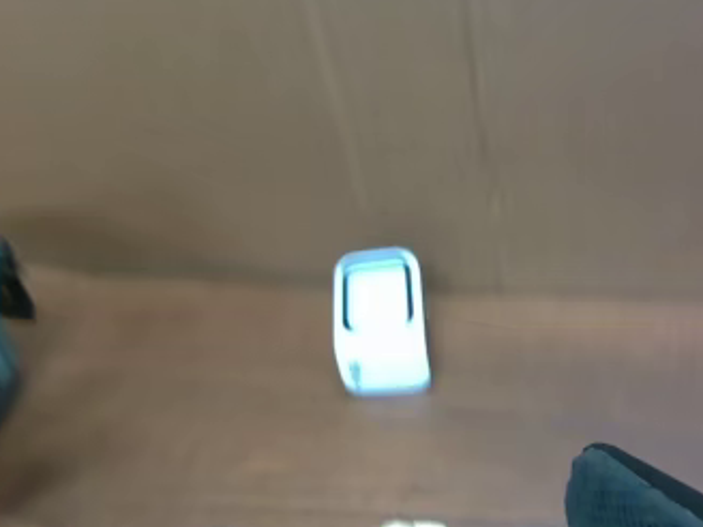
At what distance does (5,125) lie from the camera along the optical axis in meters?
0.88

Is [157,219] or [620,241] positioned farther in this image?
[157,219]

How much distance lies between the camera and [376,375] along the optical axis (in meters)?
0.72

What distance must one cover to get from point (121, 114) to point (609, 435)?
2.014ft

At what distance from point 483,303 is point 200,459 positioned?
351 mm

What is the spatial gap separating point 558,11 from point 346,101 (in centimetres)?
21.1

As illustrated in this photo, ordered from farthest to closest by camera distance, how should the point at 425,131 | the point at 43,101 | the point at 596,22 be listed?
the point at 43,101
the point at 425,131
the point at 596,22

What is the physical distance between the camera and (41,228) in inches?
39.43

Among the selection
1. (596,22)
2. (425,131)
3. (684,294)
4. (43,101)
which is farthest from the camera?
(43,101)

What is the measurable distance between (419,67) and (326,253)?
27.6cm

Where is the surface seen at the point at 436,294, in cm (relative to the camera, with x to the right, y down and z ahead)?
(9.3, 3.5, 83.2)

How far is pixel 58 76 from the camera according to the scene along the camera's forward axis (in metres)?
0.79

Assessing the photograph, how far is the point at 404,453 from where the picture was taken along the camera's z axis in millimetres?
675

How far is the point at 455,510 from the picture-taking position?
24.51 inches

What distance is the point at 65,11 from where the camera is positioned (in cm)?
72.7

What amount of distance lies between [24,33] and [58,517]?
1.803ft

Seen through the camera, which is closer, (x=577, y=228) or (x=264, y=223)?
(x=577, y=228)

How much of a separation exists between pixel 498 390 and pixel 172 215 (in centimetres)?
45.6

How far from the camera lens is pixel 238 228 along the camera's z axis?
86.9cm

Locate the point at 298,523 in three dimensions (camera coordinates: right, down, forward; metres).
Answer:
(-0.049, 0.233, 0.639)

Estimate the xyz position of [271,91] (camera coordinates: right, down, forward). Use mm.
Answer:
(-85, -182, 719)

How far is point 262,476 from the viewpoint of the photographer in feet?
2.25

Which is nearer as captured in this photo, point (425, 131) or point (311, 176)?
point (425, 131)
